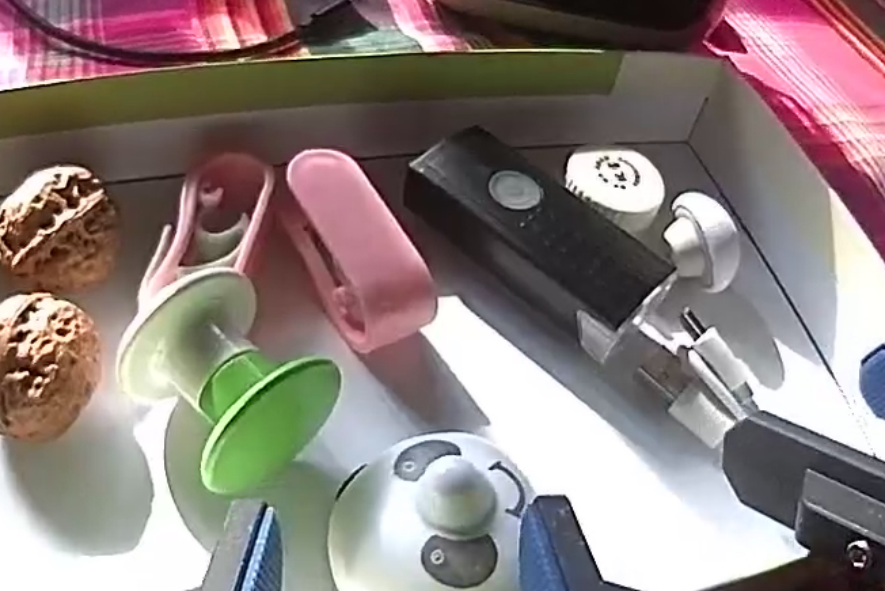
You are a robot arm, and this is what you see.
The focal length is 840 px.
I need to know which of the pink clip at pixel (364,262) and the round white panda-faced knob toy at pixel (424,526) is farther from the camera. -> The pink clip
